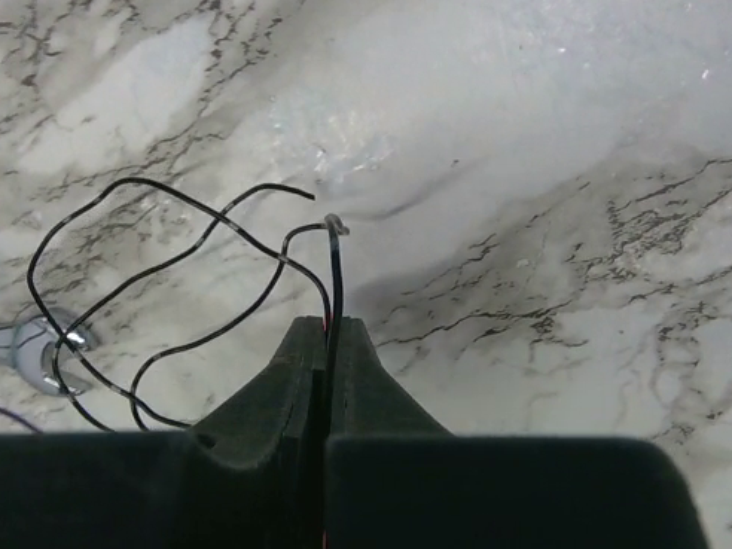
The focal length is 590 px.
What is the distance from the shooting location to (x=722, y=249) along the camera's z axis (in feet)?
0.468

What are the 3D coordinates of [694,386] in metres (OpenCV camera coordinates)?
(0.085, 0.029, 0.153)

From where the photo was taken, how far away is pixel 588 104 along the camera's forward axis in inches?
5.52

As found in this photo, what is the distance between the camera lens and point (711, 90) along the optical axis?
0.134 meters

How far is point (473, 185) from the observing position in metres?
0.151

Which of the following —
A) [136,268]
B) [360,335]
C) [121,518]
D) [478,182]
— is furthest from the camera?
[136,268]

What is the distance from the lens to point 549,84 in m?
0.141

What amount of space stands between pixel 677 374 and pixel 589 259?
38 millimetres

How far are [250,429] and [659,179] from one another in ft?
0.378

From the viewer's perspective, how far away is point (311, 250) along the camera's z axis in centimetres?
16.5

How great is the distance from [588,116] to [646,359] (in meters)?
0.065

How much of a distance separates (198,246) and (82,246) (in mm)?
40

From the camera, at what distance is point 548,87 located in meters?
0.141

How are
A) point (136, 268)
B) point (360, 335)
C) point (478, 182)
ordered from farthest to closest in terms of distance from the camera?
point (136, 268) → point (478, 182) → point (360, 335)

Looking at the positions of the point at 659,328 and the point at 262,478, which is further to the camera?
the point at 659,328

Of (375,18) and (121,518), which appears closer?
(121,518)

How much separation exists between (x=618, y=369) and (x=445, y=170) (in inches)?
2.74

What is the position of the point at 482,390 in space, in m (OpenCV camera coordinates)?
(0.033, 0.032, 0.165)

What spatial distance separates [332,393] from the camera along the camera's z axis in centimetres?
9.4

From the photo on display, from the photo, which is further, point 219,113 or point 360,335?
point 219,113

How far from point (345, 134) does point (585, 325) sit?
8.1 centimetres

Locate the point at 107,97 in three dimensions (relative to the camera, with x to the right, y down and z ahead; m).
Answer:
(-0.075, -0.051, 0.165)

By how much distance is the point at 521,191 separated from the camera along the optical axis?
0.488ft
